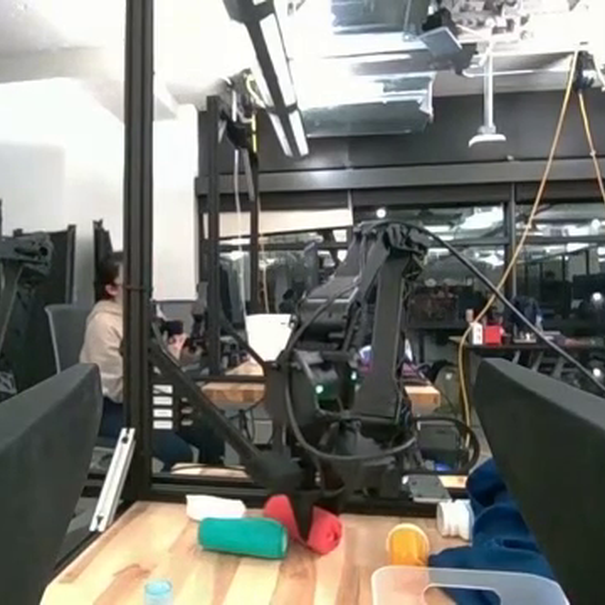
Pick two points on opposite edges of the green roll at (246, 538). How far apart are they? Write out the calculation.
Actual span ≈ 10.0 cm
Opposite edges: (199, 538), (286, 538)
Span in the image = 286 - 199 = 87 px
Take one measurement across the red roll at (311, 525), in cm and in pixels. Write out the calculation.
Actual span ≈ 9.9 cm
Opposite edges: (266, 503), (339, 540)
Span in the image = √((339 - 266)² + (540 - 503)²) = 82 px
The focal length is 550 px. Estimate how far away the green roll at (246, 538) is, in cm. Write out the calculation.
Distance = focal length · actual span / span in the image = 550 · 10.0 / 87 = 63.2 cm
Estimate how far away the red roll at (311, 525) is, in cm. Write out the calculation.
Distance = focal length · actual span / span in the image = 550 · 9.9 / 82 = 66.4 cm
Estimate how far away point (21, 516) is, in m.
0.078
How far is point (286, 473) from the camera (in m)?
0.581
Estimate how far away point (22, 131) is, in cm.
368.7
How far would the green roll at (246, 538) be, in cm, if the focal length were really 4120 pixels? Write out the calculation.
Distance = focal length · actual span / span in the image = 4120 · 10.0 / 87 = 473.6 cm
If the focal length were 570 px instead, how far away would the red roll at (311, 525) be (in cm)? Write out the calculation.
Distance = focal length · actual span / span in the image = 570 · 9.9 / 82 = 68.8 cm
